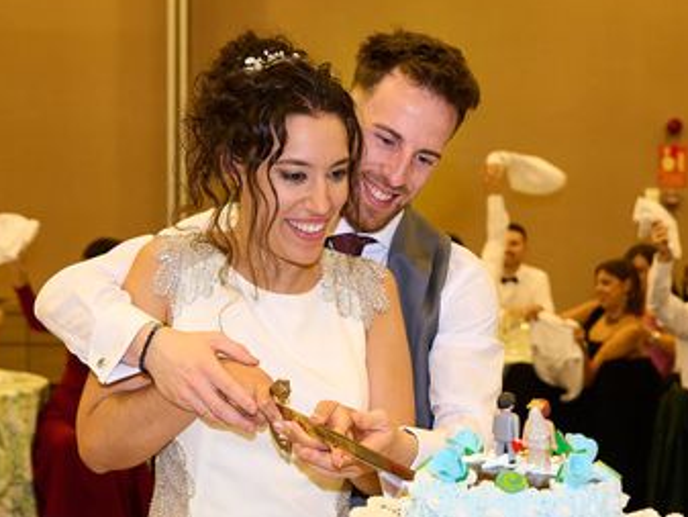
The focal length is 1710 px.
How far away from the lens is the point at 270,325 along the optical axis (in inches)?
86.9

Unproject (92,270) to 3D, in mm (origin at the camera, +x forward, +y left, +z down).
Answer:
(2181, 316, 16)

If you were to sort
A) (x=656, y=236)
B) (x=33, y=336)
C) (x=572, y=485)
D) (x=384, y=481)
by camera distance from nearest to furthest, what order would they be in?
1. (x=572, y=485)
2. (x=384, y=481)
3. (x=656, y=236)
4. (x=33, y=336)

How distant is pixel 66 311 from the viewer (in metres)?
2.12

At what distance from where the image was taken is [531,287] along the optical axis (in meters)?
9.72

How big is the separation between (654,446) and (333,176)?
5.23 meters

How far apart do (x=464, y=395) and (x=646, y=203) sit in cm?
547

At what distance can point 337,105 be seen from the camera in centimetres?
213

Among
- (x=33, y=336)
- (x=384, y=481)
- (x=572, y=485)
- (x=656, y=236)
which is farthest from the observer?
(x=33, y=336)

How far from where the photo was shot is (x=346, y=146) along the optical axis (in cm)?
212

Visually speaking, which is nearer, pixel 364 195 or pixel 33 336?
pixel 364 195

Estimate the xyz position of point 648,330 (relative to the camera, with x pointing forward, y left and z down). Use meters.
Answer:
(8.35, -1.50, 0.35)

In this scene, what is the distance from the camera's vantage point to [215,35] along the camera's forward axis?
1087 cm

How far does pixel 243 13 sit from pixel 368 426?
9.13 m

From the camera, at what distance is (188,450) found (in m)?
2.18

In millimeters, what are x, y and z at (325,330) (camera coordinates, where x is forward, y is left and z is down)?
(2220, 24, 93)

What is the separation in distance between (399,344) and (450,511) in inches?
19.6

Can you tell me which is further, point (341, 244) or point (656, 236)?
point (656, 236)

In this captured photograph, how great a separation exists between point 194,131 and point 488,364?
540 millimetres

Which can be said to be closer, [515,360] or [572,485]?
[572,485]

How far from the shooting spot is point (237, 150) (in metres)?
2.10

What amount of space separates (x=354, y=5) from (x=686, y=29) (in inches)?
85.5

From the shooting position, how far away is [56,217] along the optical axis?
33.9 feet
